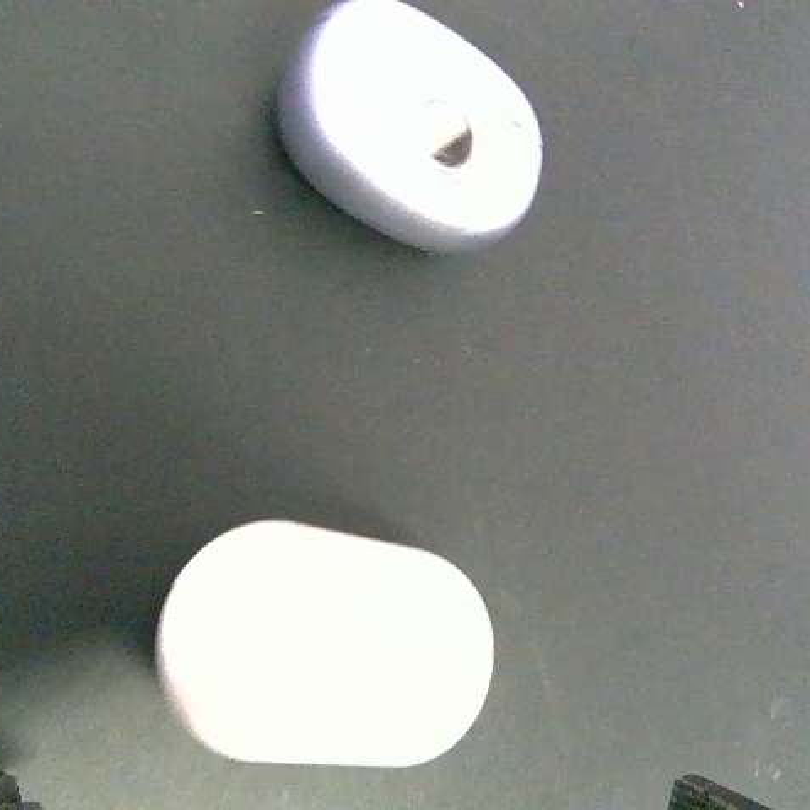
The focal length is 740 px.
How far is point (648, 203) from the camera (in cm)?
22.6
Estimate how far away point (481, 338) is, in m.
0.183
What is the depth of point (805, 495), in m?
0.247
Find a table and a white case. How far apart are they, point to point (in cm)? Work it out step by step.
Table: at (805, 507), depth ≈ 24.6 cm
White case: at (324, 642), depth ≈ 13.1 cm
Difference across the image ≈ 15.9 cm
Depth difference = 24.6 - 13.1 = 11.5 cm
Total distance = sqrt(difference across the image^2 + depth difference^2) = sqrt(15.9^2 + 11.5^2) = 19.6 cm
